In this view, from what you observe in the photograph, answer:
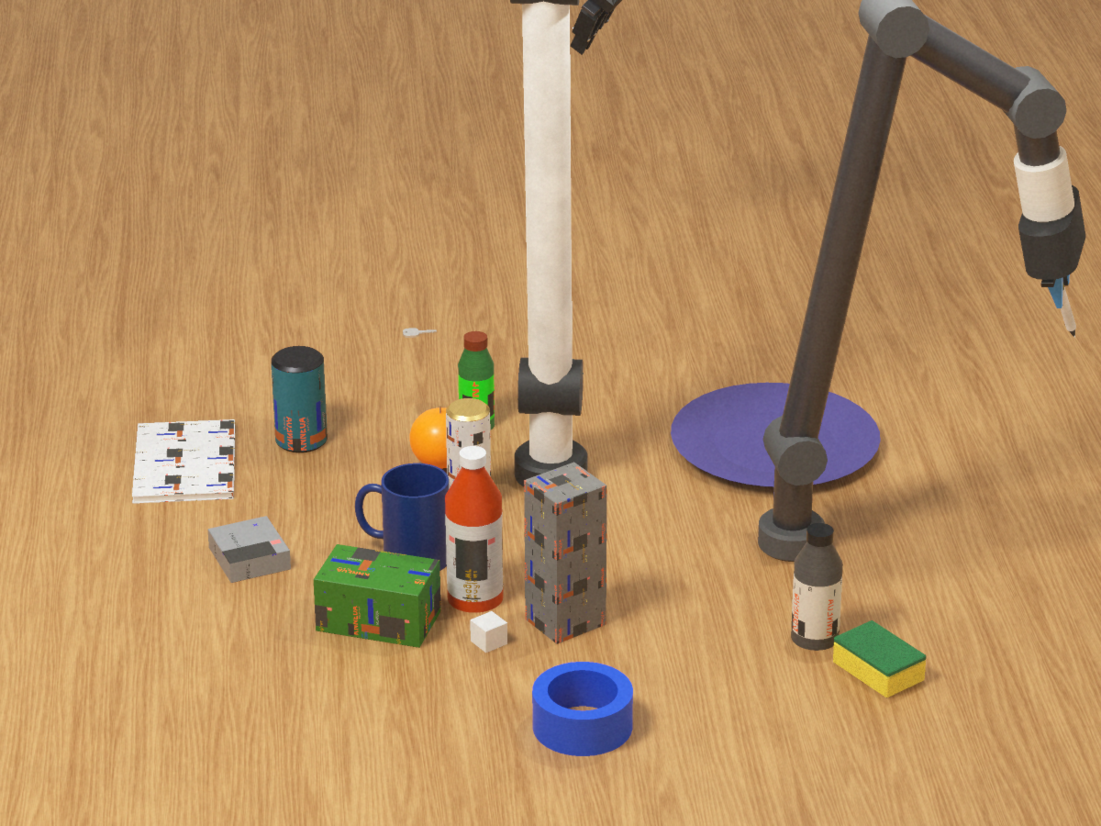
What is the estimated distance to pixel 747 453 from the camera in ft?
12.129

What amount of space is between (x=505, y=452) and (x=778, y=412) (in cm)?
36.2

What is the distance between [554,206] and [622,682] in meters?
0.583

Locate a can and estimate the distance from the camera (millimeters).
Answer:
[299,398], 3667 millimeters

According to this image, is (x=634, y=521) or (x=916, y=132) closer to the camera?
(x=634, y=521)

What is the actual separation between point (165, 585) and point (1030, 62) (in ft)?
6.520

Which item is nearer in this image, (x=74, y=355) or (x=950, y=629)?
(x=950, y=629)

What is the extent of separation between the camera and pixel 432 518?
3427mm

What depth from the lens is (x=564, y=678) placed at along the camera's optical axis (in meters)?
3.205

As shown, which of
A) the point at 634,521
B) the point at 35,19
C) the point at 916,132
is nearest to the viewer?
the point at 634,521

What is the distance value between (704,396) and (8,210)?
3.799ft

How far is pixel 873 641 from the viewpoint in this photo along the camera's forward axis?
3276 mm

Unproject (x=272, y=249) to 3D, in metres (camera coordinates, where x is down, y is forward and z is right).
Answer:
(-0.234, 4.212, -0.398)

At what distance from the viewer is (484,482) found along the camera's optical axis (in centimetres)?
332.8

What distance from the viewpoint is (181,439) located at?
12.206 feet

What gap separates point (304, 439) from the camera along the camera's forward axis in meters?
3.696

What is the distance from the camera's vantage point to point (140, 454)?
12.095 ft

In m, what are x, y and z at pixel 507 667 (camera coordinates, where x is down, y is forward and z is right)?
(0.285, 3.295, -0.048)
